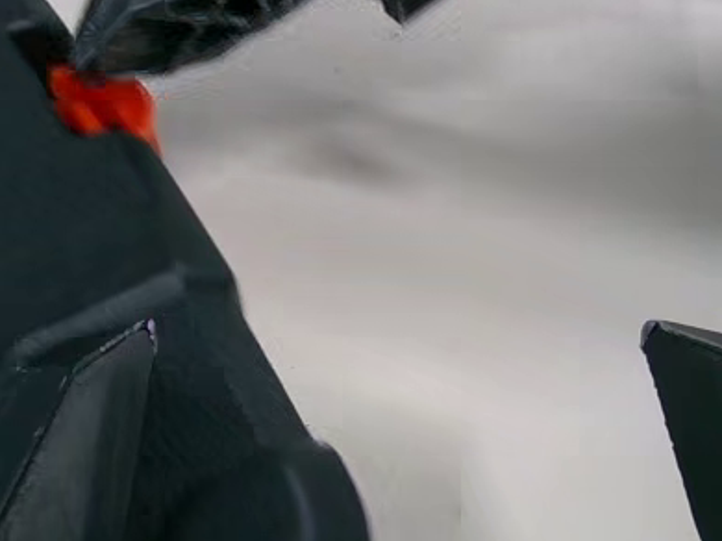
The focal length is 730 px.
The camera is separated from the spot at (547, 330) by 175 millimeters.
Relative to the camera, the spot at (330, 128) sits at a depth of 212 millimeters.
Measured from the camera, the spot at (634, 100) is 233 millimeters away.
